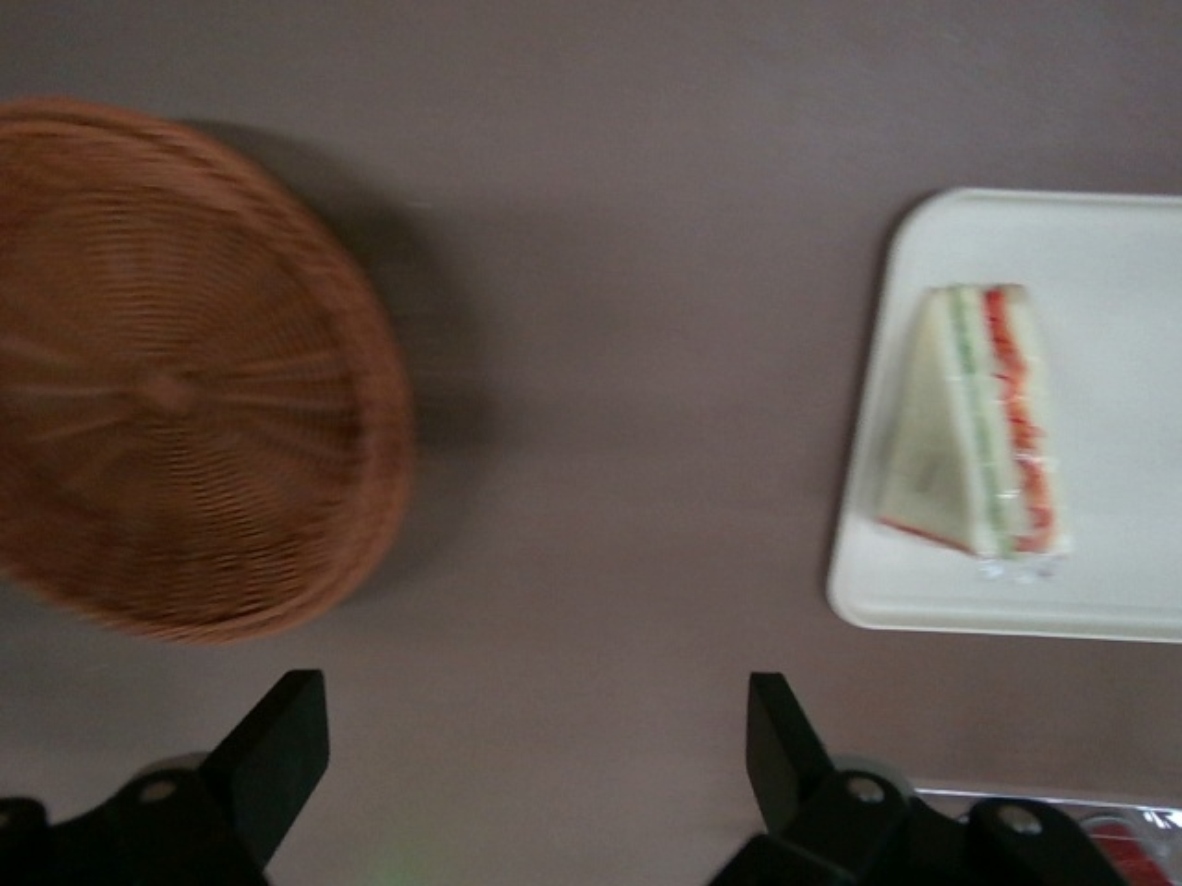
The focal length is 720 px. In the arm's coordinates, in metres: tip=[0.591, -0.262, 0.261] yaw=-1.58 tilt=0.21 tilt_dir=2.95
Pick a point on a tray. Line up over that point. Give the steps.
Tray: at (1110, 277)
Where the gripper would land: (589, 376)
Offset right in the picture: about 0.277 m
Offset up in the picture: about 0.056 m
Picture right, in the arm's axes = (cos(yaw), sin(yaw)) = (cos(-1.58), sin(-1.58)) = (-0.009, -1.000)
Picture up, in the arm's axes = (-sin(yaw), cos(yaw)) = (1.000, -0.009)
Move = offset right * picture right + offset up * picture up = 0.277 * (-0.009, -1.000) + 0.056 * (1.000, -0.009) = (0.054, -0.278) m
Goal = tip + move = (0.591, -0.262) + (0.054, -0.278) = (0.645, -0.540) m
Length of the move = sqrt(0.054^2 + (-0.278)^2) = 0.283 m
Already lined up (within 0.02 m)? 0.283 >= 0.02, so no
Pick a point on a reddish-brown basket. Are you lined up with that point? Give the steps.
Reddish-brown basket: at (176, 370)
Where the gripper would land: (589, 376)
Offset right in the picture: about -0.232 m
Offset up in the picture: about 0.007 m
Picture right, in the arm's axes = (cos(yaw), sin(yaw)) = (cos(-1.58), sin(-1.58)) = (-0.009, -1.000)
Picture up, in the arm's axes = (-sin(yaw), cos(yaw)) = (1.000, -0.009)
Move = offset right * picture right + offset up * picture up = -0.232 * (-0.009, -1.000) + 0.007 * (1.000, -0.009) = (0.009, 0.232) m
Goal = tip + move = (0.591, -0.262) + (0.009, 0.232) = (0.600, -0.030) m
Length of the move = sqrt(0.009^2 + 0.232^2) = 0.232 m
Lined up (within 0.02 m)? 0.232 >= 0.02, so no
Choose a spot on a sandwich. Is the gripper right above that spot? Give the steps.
Sandwich: at (976, 449)
Where the gripper would land: (589, 376)
Offset right in the picture: about 0.184 m
Offset up in the picture: about -0.013 m
Picture right, in the arm's axes = (cos(yaw), sin(yaw)) = (cos(-1.58), sin(-1.58)) = (-0.009, -1.000)
Picture up, in the arm's axes = (-sin(yaw), cos(yaw)) = (1.000, -0.009)
Move = offset right * picture right + offset up * picture up = 0.184 * (-0.009, -1.000) + (-0.013) * (1.000, -0.009) = (-0.015, -0.184) m
Goal = tip + move = (0.591, -0.262) + (-0.015, -0.184) = (0.576, -0.446) m
Length of the move = sqrt((-0.015)^2 + (-0.184)^2) = 0.185 m
Lined up (within 0.02 m)? 0.185 >= 0.02, so no
